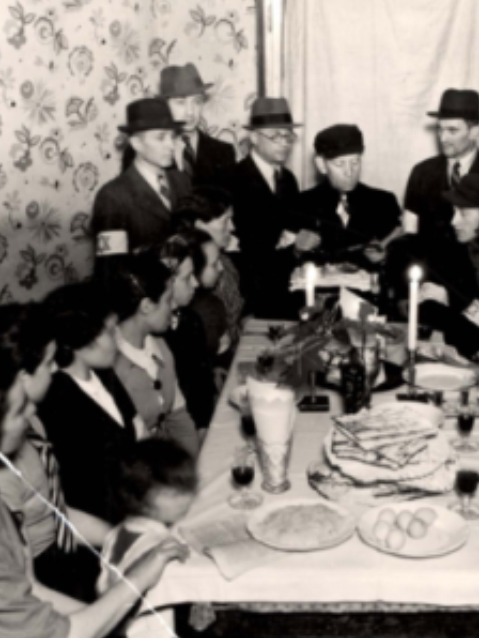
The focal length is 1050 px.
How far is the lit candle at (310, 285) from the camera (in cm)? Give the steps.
Edge pixels: (310, 261), (311, 307)
Real span ~ 15.6 cm
Span in the image = sqrt((311 - 310)**2 + (307 - 261)**2) = 46 px
Distance = focal length * real span / span in the image = 1050 * 15.6 / 46 = 356.1 cm
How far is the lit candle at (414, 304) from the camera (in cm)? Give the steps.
Edge pixels: (415, 264), (413, 355)
Real span ~ 29.2 cm
Span in the image = sqrt((415 - 413)**2 + (355 - 264)**2) = 91 px
Distance = focal length * real span / span in the image = 1050 * 29.2 / 91 = 336.9 cm
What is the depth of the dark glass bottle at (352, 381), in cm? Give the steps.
Edge pixels: (350, 348), (355, 413)
Real span ~ 19.0 cm
Span in the image = sqrt((355 - 350)**2 + (413 - 348)**2) = 65 px
Distance = focal length * real span / span in the image = 1050 * 19.0 / 65 = 306.9 cm
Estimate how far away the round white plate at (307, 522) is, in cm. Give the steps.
Edge pixels: (246, 525), (356, 525)
Real span ~ 24.0 cm
Span in the image = 356 - 246 = 110 px
Distance = focal length * real span / span in the image = 1050 * 24.0 / 110 = 229.1 cm
